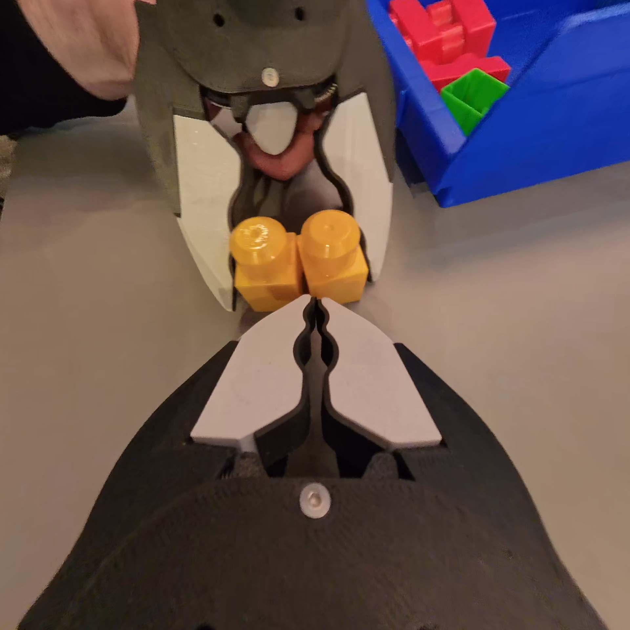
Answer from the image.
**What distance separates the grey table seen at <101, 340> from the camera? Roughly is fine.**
The depth is 0.17 meters.

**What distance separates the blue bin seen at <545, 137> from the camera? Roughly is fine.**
The depth is 0.14 meters.

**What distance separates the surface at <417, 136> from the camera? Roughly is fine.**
The depth is 0.16 meters.

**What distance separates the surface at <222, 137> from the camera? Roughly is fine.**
The depth is 0.12 meters.

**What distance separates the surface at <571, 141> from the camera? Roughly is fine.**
The depth is 0.15 meters.

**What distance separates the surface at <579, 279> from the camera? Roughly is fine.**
The depth is 0.16 meters.

